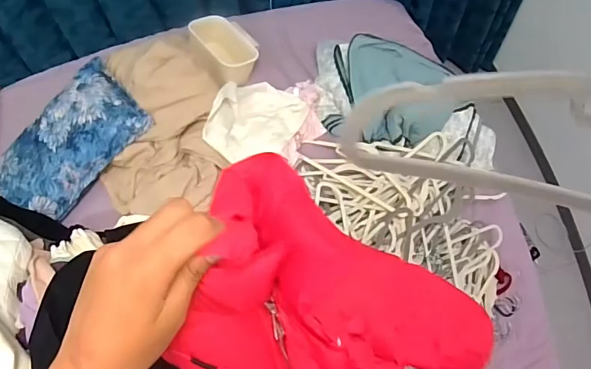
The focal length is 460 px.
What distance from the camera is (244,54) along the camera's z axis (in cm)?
141.9

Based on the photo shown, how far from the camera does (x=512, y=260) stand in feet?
4.235

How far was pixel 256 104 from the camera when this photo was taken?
4.643 feet

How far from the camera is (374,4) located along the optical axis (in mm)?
1673

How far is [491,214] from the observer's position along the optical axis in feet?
4.442

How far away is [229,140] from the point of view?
1.296m

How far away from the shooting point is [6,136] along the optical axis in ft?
4.615

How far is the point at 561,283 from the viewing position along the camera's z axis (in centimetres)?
170.0

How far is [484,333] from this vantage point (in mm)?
812
